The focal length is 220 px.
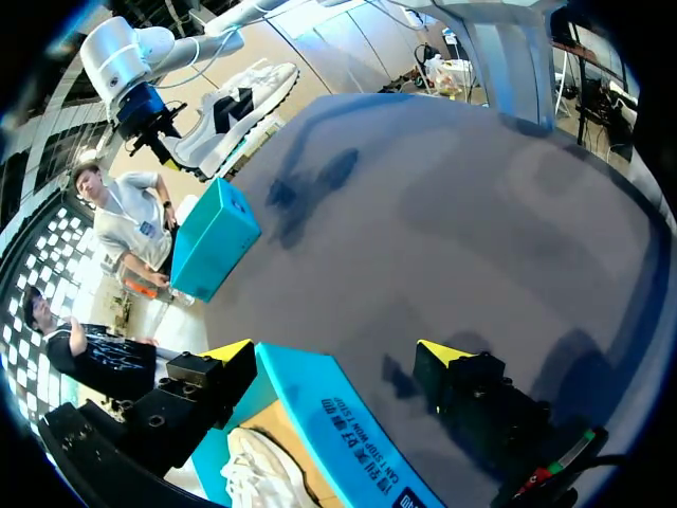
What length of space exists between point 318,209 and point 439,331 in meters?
0.371

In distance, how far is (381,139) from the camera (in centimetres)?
50.8

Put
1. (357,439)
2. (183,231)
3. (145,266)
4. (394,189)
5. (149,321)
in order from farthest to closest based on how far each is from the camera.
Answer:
(149,321)
(145,266)
(183,231)
(394,189)
(357,439)

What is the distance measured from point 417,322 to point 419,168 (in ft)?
0.971

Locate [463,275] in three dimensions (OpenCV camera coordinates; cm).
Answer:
(17.7, 2.3, 27.6)

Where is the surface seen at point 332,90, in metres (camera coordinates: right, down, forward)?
(-0.041, -1.793, 1.885)

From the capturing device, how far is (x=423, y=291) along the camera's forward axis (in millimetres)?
300

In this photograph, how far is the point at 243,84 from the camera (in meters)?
0.277

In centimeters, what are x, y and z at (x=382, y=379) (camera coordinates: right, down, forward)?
(6.4, 16.6, 27.4)

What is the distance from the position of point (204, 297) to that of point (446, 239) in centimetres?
67.4

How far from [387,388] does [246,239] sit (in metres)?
0.515

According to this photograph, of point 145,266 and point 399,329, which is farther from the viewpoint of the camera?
point 145,266

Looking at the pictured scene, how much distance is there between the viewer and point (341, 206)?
473 millimetres

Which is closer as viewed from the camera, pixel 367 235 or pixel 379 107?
pixel 367 235

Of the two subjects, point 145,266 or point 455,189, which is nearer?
point 455,189

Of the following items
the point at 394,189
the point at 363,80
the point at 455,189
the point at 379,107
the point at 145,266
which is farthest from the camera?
the point at 363,80

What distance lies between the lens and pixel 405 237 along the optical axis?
1.163ft

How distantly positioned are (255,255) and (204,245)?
14.7cm

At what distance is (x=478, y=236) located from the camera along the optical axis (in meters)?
0.285

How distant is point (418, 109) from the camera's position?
0.487 m

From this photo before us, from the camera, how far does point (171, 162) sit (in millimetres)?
287

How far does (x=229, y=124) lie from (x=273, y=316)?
14.85 inches

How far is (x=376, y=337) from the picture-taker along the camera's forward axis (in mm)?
309
